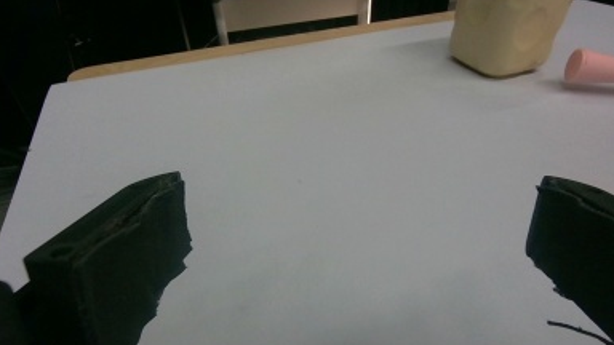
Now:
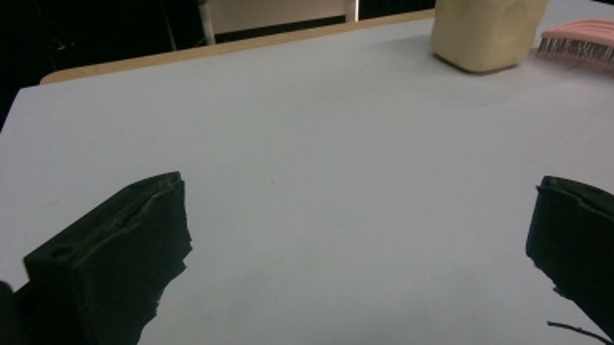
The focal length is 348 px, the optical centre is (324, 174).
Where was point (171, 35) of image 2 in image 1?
[186, 35]
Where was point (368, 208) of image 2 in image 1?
[391, 208]
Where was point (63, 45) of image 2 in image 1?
[80, 41]
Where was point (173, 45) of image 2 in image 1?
[187, 45]
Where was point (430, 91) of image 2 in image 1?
[449, 95]
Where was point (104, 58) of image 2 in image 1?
[119, 54]
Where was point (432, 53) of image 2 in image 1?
[450, 56]
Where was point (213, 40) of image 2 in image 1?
[226, 39]
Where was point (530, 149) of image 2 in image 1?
[549, 154]
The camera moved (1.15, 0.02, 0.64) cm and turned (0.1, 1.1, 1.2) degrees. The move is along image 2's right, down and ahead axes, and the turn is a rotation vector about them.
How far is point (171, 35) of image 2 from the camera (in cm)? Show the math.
Match in image 1: (186, 35)
Lens distortion: small
Corrected for the turn = (186, 35) rotated by (-0.1, -1.1, -1.2) degrees = (175, 38)
Parallax in x = 175 - 171 = 4 px, too small to triangulate
Depth ~ 151.9 cm
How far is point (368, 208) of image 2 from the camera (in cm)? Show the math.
Match in image 1: (391, 208)
Lens distortion: small
Corrected for the turn = (391, 208) rotated by (-0.1, -1.1, -1.2) degrees = (385, 207)
Parallax in x = 385 - 368 = 17 px
Pixels from centre = 385 - 324 = 61 px
Depth = (focal length * move right - pixels from centre * move ahead) / parallax = (348 * 1.15 - 61 * 0.64) / 17 = (400.2 - 39.04) / 17 = 361.16 / 17 = 21.2 cm
